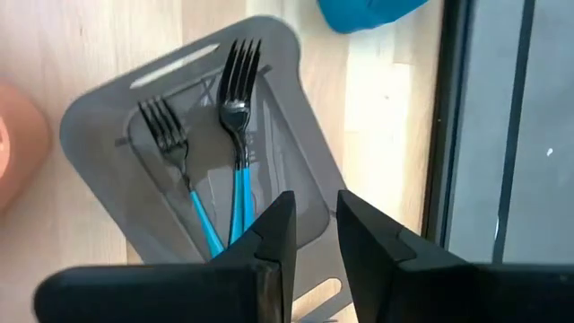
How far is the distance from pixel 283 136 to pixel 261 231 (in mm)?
191

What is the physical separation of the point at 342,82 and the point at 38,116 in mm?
239

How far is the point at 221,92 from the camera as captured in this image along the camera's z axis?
0.701 ft

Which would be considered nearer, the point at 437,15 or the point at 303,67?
the point at 303,67

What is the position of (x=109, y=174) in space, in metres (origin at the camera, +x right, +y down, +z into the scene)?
(-0.138, 0.011, 0.227)

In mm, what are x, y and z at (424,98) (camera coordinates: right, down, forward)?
(141, -63, 295)

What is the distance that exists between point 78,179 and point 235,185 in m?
0.119

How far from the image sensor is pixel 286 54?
252 mm

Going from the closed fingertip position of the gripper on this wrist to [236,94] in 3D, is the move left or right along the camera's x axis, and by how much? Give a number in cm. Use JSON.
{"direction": "left", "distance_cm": 4.7}

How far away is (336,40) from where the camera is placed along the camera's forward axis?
262mm

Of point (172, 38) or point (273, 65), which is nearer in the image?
point (172, 38)

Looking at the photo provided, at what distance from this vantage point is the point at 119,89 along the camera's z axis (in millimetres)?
221

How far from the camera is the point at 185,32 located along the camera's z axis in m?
0.228

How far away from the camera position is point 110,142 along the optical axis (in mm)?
224

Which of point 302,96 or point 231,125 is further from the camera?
point 302,96

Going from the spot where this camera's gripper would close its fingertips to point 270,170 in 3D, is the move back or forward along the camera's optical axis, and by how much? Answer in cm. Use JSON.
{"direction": "forward", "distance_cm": 15.1}

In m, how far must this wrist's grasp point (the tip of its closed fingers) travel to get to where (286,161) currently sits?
0.156

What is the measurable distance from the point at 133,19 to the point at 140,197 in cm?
13.8

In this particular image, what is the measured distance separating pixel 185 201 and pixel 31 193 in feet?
0.357

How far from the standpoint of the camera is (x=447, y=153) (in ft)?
0.961

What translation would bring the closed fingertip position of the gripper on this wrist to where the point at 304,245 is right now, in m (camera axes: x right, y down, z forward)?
(0.007, 0.063, 0.169)

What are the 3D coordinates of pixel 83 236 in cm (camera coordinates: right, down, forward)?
(-16.0, 6.0, 22.8)

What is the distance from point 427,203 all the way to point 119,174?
296 mm

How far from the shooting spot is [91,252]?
23.1 cm

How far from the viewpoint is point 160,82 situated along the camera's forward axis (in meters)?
0.228
